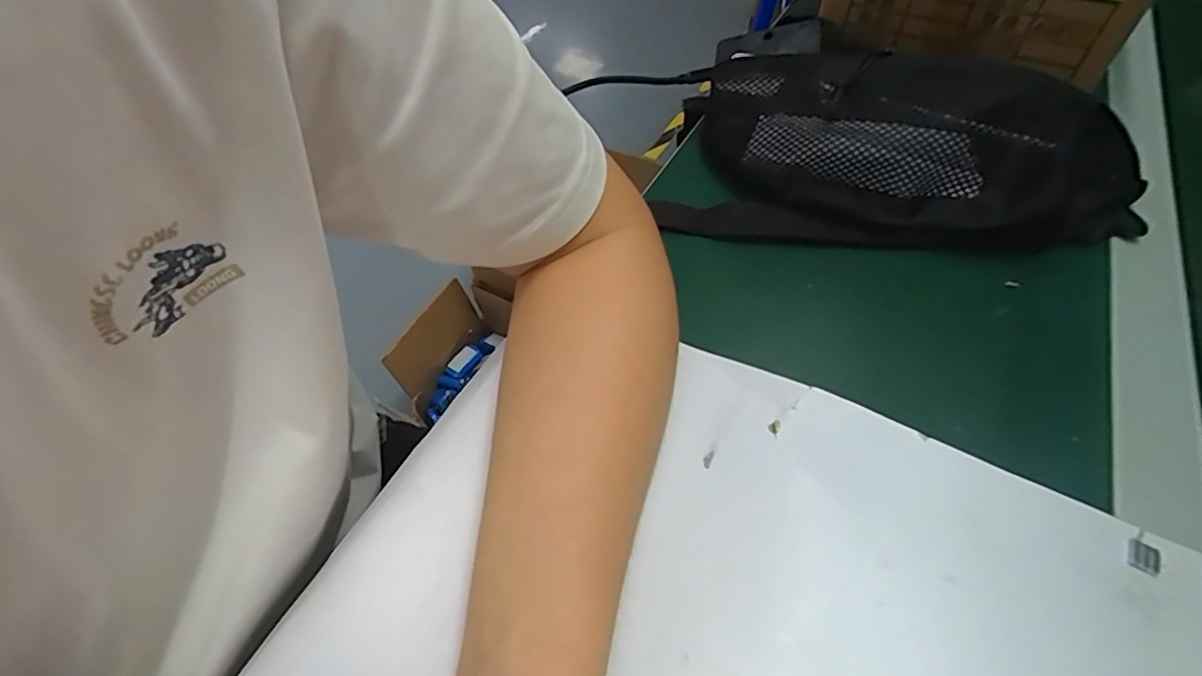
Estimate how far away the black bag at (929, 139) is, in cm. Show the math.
Opposite edges: (649, 201), (1144, 220)
Actual size ≈ 32.4 cm
Size in pixels = √((1144 − 649)² + (220 − 201)²) = 495 px
Focal length ≈ 590 px
Depth = focal length × actual size ÷ size in pixels = 590 × 32.4 ÷ 495 = 38.6 cm
